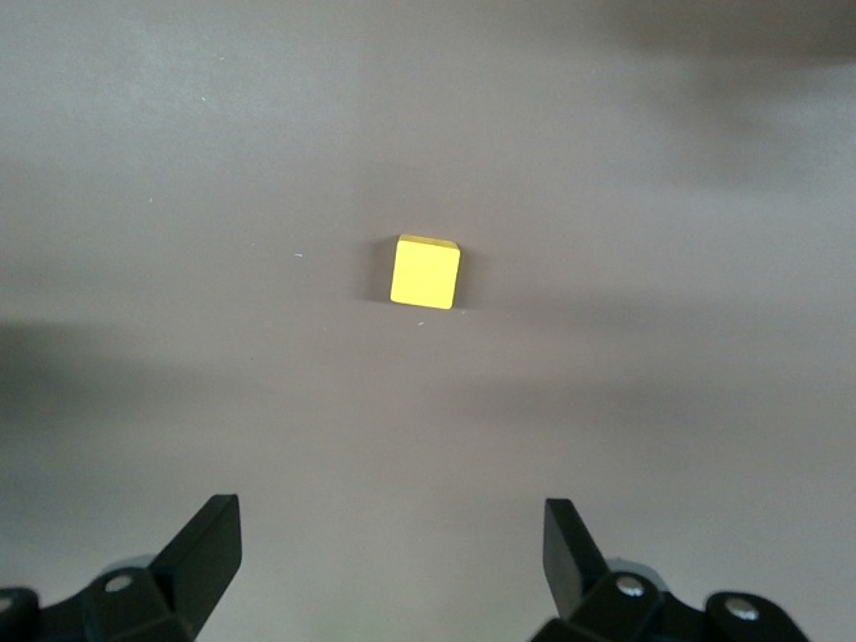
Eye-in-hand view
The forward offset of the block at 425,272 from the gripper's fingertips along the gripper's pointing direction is 10.0 inches.
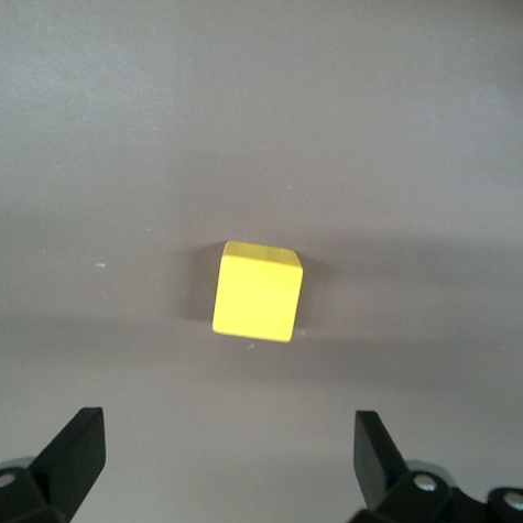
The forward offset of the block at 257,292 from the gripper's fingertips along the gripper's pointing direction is 3.8 inches.
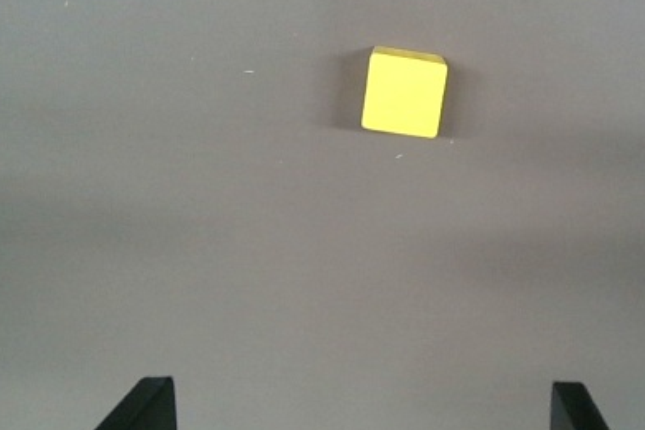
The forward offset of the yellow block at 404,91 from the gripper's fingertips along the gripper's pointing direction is 10.0 inches.
